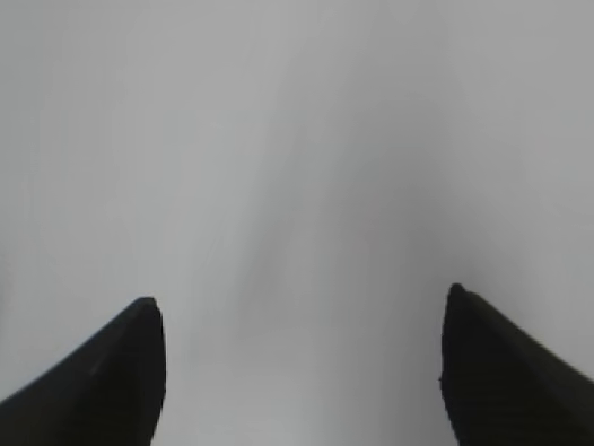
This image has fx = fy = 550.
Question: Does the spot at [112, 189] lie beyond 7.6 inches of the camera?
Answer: Yes

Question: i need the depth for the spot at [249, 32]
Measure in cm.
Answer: 31.6 centimeters

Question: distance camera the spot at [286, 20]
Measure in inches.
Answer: 12.5 inches

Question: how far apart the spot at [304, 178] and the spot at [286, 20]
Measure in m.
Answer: 0.098 meters

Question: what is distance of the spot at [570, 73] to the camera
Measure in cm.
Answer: 30.4 centimeters

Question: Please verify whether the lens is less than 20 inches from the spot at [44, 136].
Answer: Yes

